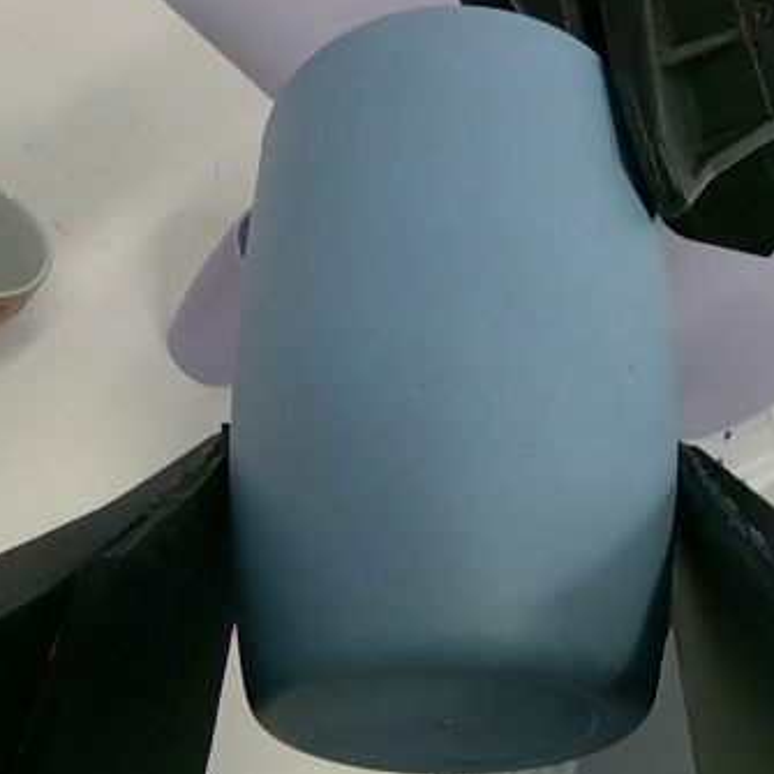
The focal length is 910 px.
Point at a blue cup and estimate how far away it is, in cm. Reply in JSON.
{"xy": [456, 433], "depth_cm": 11.1}
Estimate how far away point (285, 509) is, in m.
0.114
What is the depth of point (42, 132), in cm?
57.9
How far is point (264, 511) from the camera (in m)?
0.117
